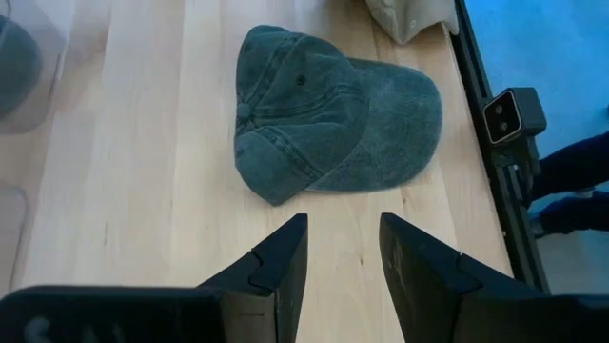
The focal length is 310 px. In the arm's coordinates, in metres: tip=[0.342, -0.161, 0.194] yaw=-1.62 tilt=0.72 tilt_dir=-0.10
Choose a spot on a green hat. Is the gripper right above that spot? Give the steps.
Green hat: at (327, 120)
Where the gripper would land: (310, 269)
Offset right in the picture: about 0.015 m
Offset up in the picture: about 0.130 m
Picture right, in the arm's axes = (cos(yaw), sin(yaw)) = (cos(-1.62), sin(-1.62)) = (-0.049, -0.999)
Picture up, in the arm's axes = (-sin(yaw), cos(yaw)) = (0.999, -0.049)
Move = offset right * picture right + offset up * picture up = 0.015 * (-0.049, -0.999) + 0.130 * (0.999, -0.049) = (0.129, -0.021) m
Target = tip + move = (0.342, -0.161) + (0.129, -0.021) = (0.471, -0.182) m
Length of the move = sqrt(0.129^2 + (-0.021)^2) = 0.131 m
Lined up (within 0.02 m)? 0.131 >= 0.02, so no
